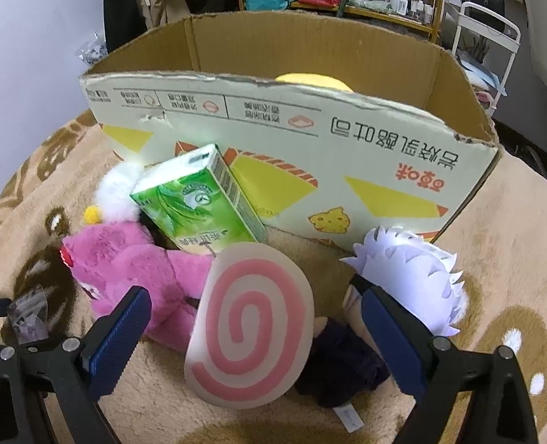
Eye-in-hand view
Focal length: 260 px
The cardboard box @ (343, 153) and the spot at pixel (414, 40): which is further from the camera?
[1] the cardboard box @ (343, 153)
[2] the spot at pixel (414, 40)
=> [2] the spot at pixel (414, 40)
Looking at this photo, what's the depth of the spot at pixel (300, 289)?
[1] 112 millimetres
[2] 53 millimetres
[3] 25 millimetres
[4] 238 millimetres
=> [1] 112 millimetres
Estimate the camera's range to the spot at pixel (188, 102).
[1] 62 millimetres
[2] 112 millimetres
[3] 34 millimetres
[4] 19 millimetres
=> [2] 112 millimetres
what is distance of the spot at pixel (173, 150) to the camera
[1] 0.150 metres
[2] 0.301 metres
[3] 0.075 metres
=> [1] 0.150 metres
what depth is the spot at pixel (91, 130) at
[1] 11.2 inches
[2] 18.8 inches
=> [1] 11.2 inches
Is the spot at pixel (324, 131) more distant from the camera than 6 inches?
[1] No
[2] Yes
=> [1] No
